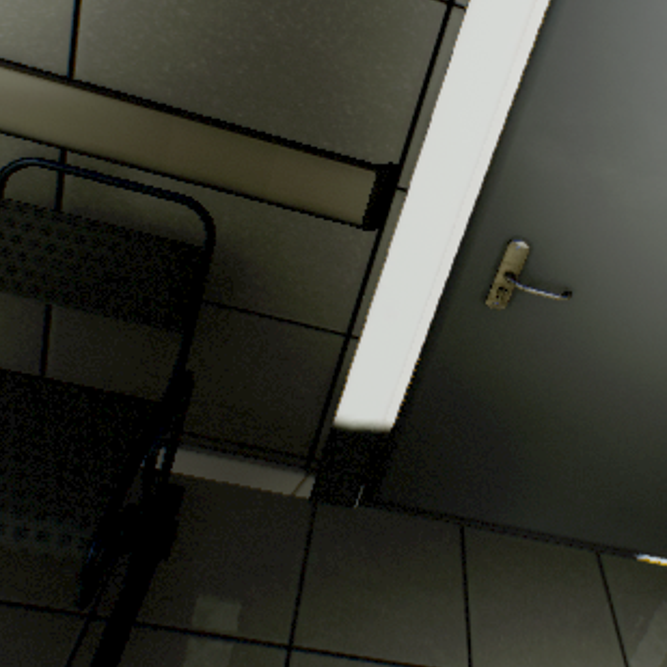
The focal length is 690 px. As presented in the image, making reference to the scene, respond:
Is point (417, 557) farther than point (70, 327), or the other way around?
point (417, 557)

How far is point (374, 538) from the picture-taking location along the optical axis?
2350 mm

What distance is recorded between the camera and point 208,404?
226cm

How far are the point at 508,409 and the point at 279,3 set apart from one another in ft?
4.40

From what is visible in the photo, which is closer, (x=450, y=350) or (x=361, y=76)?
(x=361, y=76)

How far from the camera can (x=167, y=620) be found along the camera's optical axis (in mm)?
2042

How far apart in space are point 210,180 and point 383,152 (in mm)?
436

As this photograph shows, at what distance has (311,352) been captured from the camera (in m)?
2.11

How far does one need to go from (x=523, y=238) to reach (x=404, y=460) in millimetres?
862

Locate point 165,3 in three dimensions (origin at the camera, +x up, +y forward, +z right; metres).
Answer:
(0.77, 1.58, -0.38)

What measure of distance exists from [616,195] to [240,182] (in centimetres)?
97

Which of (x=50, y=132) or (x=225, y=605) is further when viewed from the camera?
(x=225, y=605)

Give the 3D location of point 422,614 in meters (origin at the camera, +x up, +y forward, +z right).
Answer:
(-0.79, 2.18, 0.28)

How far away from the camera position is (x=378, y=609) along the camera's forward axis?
7.10ft

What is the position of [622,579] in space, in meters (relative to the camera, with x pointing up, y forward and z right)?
(-0.82, 2.40, 1.00)

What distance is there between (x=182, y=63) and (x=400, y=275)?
2.52 feet

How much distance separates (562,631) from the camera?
2.21 meters

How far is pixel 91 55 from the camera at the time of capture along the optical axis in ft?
5.49

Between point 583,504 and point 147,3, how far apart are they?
1.99 m

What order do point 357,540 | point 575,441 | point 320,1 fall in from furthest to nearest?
point 357,540 > point 575,441 > point 320,1

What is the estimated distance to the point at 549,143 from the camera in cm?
163

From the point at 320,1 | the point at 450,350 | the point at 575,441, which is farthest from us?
the point at 575,441

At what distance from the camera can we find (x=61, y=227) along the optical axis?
74.3 inches
